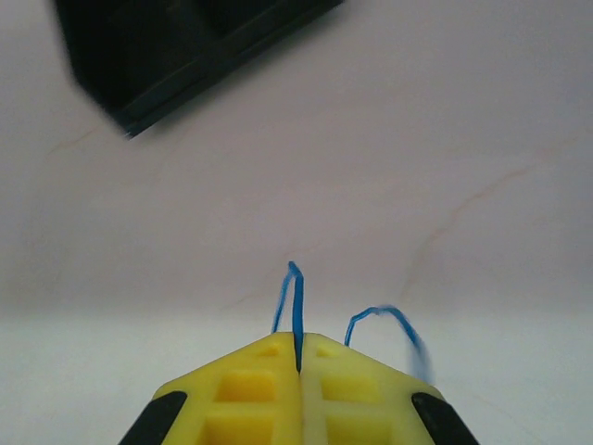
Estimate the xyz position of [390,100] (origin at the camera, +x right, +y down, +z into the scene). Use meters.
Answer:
(0.080, -0.102, 0.303)

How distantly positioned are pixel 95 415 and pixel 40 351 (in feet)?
0.342

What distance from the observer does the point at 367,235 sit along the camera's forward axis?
0.300 m

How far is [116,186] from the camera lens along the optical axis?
1.291ft

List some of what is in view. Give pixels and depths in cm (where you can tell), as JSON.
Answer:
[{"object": "black bin", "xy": [167, 46], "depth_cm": 38.3}, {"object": "blue cable", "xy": [296, 297]}]

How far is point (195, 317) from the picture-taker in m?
0.347

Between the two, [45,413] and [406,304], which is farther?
[45,413]

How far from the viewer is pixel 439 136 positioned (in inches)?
11.33

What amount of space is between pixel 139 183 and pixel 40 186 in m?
0.151

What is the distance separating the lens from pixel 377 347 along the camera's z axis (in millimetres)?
289

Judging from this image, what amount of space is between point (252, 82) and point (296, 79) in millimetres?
45

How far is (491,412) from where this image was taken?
0.850ft

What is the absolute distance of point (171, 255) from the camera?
14.24 inches

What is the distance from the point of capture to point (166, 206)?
0.369 metres

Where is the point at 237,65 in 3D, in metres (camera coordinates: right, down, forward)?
(-0.051, -0.141, 0.325)

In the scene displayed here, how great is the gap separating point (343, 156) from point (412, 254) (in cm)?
10.0

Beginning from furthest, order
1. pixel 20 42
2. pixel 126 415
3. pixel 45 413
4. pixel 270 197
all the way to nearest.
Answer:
pixel 20 42 → pixel 45 413 → pixel 126 415 → pixel 270 197

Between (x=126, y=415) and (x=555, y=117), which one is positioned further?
(x=126, y=415)
